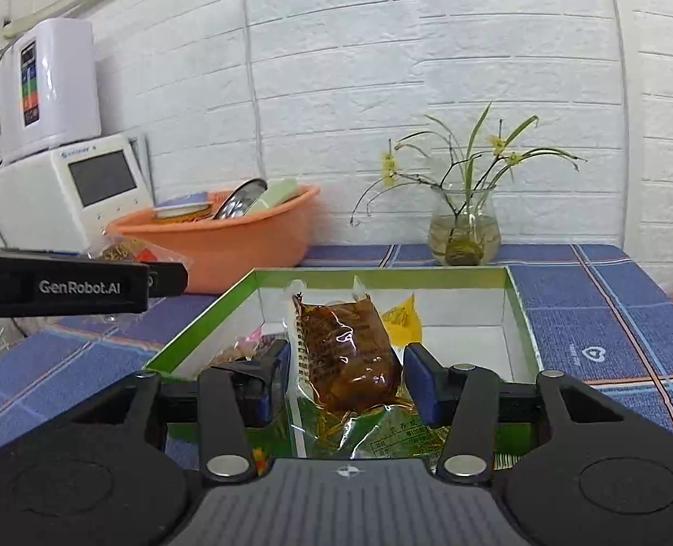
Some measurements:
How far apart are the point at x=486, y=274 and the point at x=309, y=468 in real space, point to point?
~14.3 in
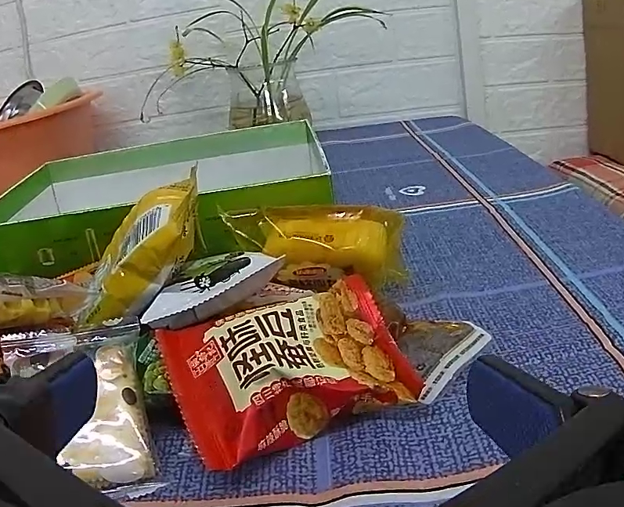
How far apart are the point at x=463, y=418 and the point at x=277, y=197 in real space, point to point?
~7.7 in
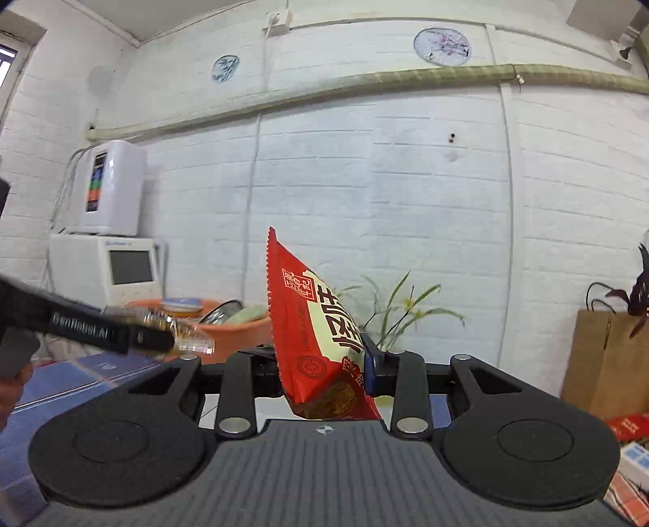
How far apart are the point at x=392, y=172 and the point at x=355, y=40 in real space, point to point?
~17.6 in
